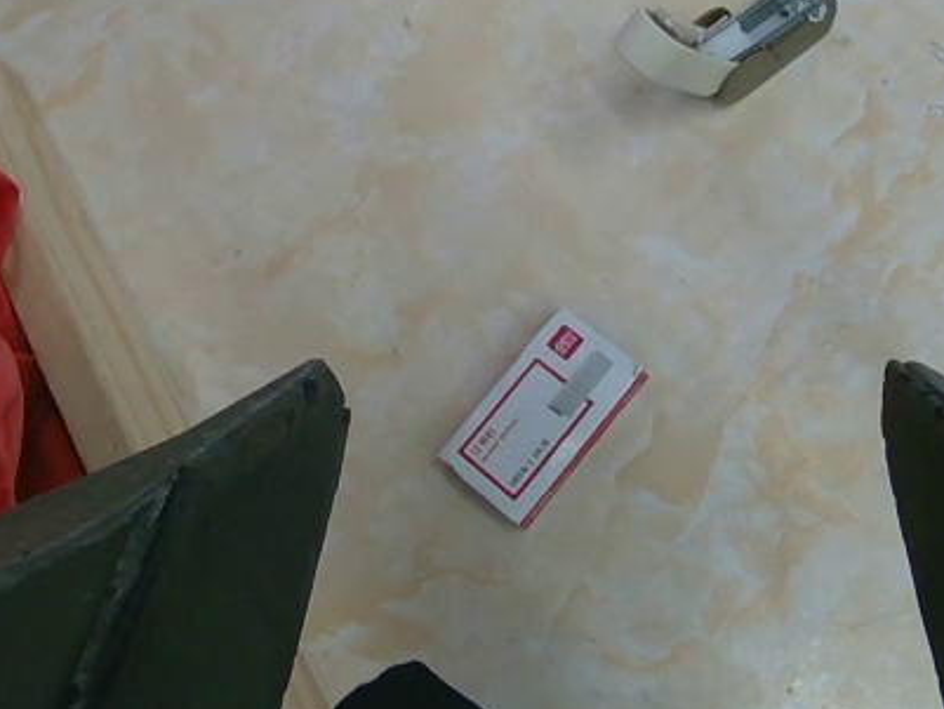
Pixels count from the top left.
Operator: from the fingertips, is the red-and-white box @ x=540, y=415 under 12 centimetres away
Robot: no
